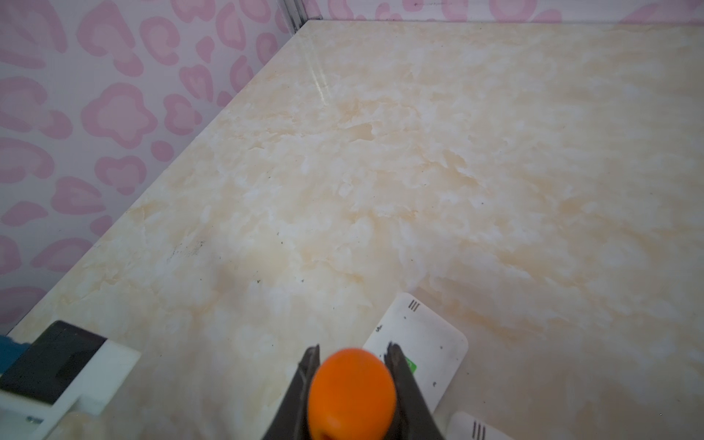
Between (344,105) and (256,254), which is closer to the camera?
(256,254)

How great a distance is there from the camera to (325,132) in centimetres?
31.7

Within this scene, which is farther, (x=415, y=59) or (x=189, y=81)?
(x=189, y=81)

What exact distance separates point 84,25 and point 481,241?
1.753 feet

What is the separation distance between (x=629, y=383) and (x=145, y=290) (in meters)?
0.411

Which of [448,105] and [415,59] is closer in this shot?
[448,105]

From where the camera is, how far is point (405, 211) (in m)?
0.231

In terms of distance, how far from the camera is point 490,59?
0.299m

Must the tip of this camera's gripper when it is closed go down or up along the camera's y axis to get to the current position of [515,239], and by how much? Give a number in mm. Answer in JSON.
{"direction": "up", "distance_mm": 36}

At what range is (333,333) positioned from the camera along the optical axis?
0.648 feet

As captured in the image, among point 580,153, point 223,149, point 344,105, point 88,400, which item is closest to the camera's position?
point 88,400

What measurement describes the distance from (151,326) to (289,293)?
153 millimetres

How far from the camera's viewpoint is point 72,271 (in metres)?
0.321

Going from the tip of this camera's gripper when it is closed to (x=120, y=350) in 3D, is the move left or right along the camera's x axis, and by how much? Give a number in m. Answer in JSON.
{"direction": "left", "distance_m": 0.128}

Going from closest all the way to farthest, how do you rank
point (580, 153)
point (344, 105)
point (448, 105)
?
1. point (580, 153)
2. point (448, 105)
3. point (344, 105)

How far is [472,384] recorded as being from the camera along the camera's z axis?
161 mm

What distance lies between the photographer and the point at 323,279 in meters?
0.221

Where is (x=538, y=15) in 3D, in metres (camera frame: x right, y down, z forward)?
(0.252, -0.258, 0.330)

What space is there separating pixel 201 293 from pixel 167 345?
0.050m

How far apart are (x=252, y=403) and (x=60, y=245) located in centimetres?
41.8

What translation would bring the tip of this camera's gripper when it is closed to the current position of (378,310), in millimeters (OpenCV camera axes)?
(24, 17, 103)

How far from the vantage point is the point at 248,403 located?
191mm

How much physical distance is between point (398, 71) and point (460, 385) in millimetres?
341

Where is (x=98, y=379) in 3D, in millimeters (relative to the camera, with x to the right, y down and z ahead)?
(-132, 78, 129)

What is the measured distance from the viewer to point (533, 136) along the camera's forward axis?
235 millimetres

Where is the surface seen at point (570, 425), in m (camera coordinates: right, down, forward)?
(0.127, 0.110, 0.141)

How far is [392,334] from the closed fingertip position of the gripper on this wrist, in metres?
0.103
